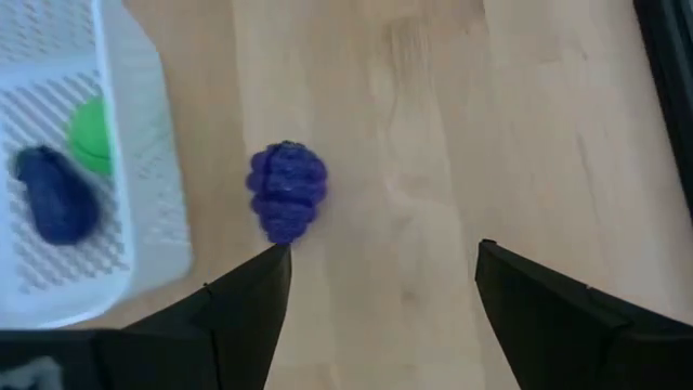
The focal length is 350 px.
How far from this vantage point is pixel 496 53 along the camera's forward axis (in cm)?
25.4

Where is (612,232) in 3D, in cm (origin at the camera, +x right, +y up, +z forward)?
(17.9, -2.5, 23.5)

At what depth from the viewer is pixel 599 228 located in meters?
0.235

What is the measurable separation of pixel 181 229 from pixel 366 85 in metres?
0.161

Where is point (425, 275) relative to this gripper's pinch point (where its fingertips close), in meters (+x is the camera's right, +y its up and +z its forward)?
(0.041, -0.035, 0.124)

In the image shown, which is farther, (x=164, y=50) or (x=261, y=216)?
(x=164, y=50)

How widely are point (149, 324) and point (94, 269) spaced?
222mm

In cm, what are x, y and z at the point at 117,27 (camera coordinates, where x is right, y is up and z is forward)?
(-12.3, 9.0, 18.5)

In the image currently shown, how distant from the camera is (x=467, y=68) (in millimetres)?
253

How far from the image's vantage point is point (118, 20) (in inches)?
7.44

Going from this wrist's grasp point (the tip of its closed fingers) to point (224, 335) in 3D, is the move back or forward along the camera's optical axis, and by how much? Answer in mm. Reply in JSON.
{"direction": "back", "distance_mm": 47}

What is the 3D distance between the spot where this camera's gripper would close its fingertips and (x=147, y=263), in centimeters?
13.0

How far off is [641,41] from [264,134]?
0.282 m

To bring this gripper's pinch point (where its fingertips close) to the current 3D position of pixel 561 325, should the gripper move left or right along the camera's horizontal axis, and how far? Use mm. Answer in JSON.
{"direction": "right", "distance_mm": 31}

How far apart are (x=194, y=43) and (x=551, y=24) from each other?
0.872 ft

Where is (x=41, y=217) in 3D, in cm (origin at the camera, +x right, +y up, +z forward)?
(-19.0, -1.4, 21.4)

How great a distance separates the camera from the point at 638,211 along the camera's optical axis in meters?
0.236

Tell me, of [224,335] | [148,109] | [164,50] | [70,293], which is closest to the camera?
[224,335]

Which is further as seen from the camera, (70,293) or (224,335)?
(70,293)

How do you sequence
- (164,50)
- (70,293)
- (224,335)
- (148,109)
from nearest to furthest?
(224,335)
(148,109)
(70,293)
(164,50)

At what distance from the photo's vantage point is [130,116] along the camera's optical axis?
0.591 ft

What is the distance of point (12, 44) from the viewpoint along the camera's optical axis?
0.240 m

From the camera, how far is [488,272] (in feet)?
0.313

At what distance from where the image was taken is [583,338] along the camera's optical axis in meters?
0.062

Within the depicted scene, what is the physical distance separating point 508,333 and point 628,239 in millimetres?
211

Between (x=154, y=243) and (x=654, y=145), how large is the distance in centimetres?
32.9

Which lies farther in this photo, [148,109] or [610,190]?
[610,190]
